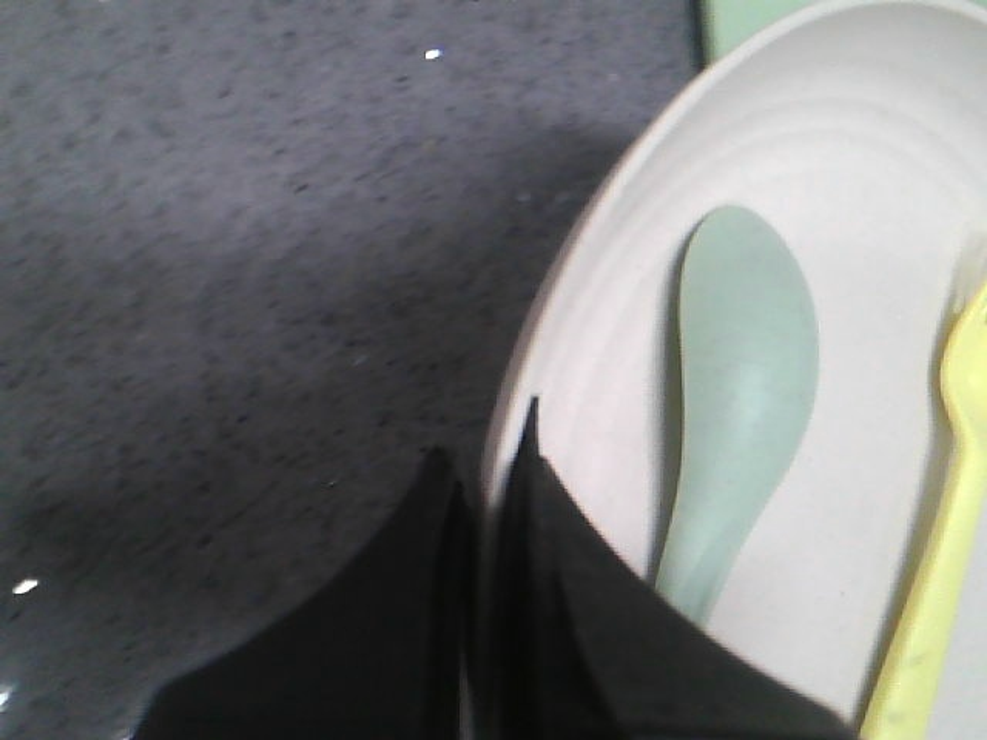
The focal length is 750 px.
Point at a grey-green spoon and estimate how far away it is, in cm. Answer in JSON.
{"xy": [748, 332], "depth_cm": 17.7}
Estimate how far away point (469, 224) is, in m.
0.24
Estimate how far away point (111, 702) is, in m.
0.18
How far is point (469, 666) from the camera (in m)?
0.11
